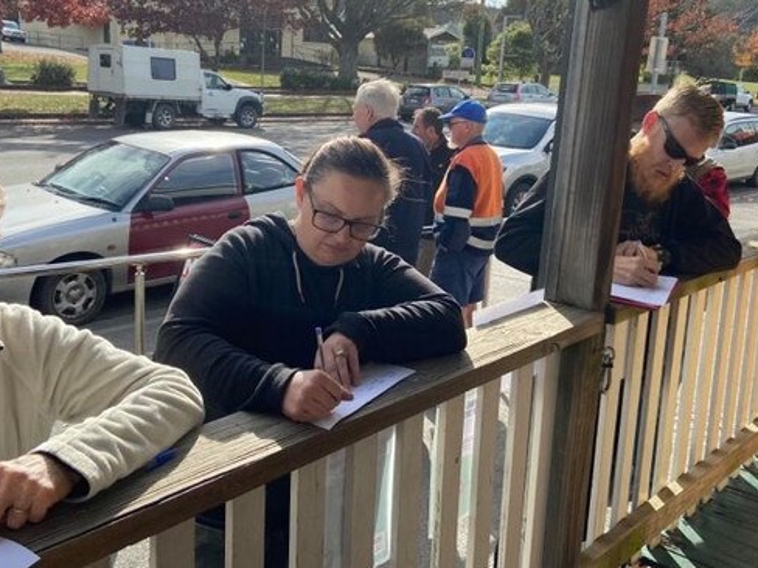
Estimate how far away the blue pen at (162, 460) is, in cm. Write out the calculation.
Opposite edges: (144, 470), (176, 449)
True size across the view ≈ 6.2 cm
Size in the image = sqrt((176 - 144)^2 + (470 - 449)^2) = 38 px
Focal length ≈ 920 px
Distance from the camera = focal length * true size / size in the image = 920 * 6.2 / 38 = 150.1 cm
